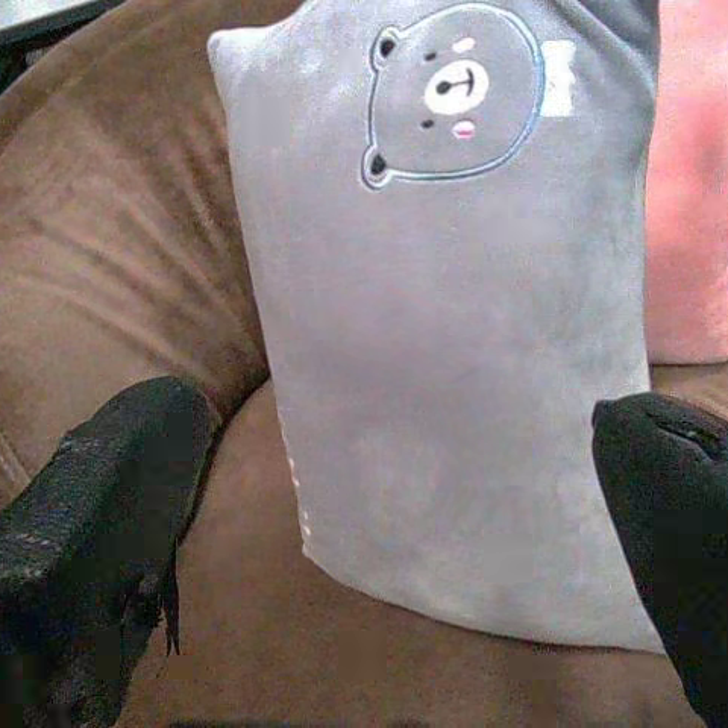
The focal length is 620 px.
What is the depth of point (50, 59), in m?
0.600
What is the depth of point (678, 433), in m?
0.083
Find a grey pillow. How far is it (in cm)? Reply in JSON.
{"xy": [460, 304], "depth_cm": 30.4}
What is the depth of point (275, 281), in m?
0.367
